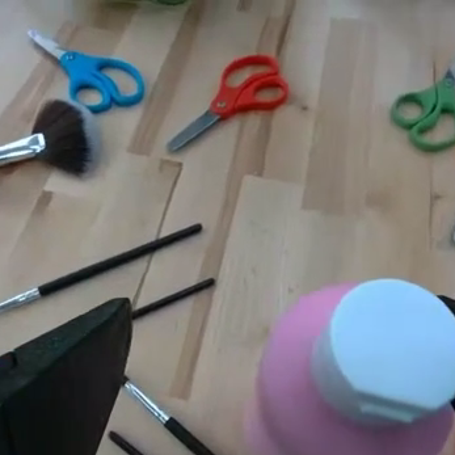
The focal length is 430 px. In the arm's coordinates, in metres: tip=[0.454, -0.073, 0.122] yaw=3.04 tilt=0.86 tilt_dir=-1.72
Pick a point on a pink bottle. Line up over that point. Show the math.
Pink bottle: at (365, 358)
Where the gripper would land: (277, 317)
Offset right in the picture ~ 0.013 m
Offset up in the picture ~ -0.018 m
Picture right, in the arm's axes = (cos(yaw), sin(yaw)) = (cos(3.04), sin(3.04)) = (-0.995, 0.101)
Picture up, in the arm's axes = (-sin(yaw), cos(yaw)) = (-0.101, -0.995)
Move = offset right * picture right + offset up * picture up = 0.013 * (-0.995, 0.101) + (-0.018) * (-0.101, -0.995) = (-0.011, 0.019) m
New position = tip + move = (0.454, -0.073) + (-0.011, 0.019) = (0.443, -0.054) m
Length of the move = sqrt((-0.011)**2 + 0.019**2) = 0.022 m
Already lined up (within 0.02 m)? 0.022 >= 0.02, so no
